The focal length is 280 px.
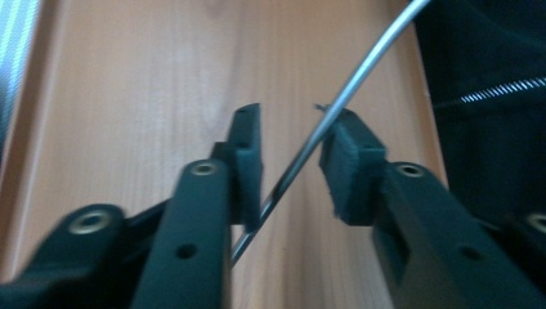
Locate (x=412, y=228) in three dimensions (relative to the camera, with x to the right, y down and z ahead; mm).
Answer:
(32, 17, 63)

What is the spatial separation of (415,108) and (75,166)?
0.741ft

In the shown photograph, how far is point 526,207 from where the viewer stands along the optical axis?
0.168 meters

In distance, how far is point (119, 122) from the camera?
0.185m

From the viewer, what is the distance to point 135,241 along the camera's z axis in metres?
0.069

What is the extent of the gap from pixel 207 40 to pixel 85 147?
0.111 meters

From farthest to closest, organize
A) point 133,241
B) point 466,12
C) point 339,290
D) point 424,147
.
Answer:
point 466,12, point 424,147, point 339,290, point 133,241

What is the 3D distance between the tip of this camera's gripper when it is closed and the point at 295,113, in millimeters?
84

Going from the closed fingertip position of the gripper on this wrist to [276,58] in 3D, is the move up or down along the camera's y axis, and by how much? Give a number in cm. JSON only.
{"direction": "up", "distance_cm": 6.4}

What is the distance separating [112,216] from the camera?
65mm

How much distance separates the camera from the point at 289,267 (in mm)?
162

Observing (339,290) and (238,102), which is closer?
(339,290)

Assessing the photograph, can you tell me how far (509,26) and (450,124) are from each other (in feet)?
0.241

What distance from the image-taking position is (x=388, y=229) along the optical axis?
8.0 cm

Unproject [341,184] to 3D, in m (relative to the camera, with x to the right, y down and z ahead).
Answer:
(0.022, 0.010, 0.090)

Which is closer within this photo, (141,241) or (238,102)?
(141,241)

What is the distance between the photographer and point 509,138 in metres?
0.171

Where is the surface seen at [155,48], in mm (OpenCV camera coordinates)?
(-85, -77, 201)

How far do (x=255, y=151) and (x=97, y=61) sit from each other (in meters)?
0.177

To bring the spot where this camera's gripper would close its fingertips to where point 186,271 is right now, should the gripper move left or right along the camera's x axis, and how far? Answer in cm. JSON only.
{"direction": "left", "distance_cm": 2.0}

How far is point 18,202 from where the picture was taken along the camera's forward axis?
169mm

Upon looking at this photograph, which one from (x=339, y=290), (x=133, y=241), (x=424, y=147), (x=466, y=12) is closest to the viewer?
(x=133, y=241)

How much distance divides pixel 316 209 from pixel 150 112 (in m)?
0.126

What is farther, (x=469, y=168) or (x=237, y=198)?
(x=469, y=168)

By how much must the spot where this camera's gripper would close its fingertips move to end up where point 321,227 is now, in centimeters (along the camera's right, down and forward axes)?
(2.4, 4.8, 6.1)

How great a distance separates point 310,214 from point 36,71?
0.207 metres

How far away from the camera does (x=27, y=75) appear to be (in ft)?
0.604
